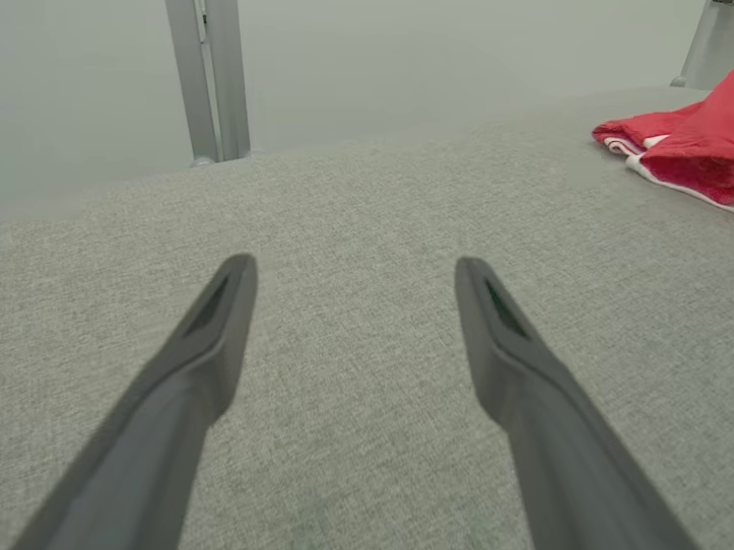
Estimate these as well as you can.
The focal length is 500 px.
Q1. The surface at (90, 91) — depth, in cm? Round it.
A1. Roughly 55 centimeters.

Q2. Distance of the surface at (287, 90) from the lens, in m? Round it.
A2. Roughly 0.65 meters.

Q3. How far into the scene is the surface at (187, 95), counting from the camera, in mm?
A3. Roughly 599 millimeters.

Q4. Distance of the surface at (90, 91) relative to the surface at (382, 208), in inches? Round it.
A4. Roughly 18 inches.

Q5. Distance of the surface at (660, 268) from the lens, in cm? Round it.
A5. Roughly 26 centimeters.

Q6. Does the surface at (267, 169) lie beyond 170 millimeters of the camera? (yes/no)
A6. Yes.

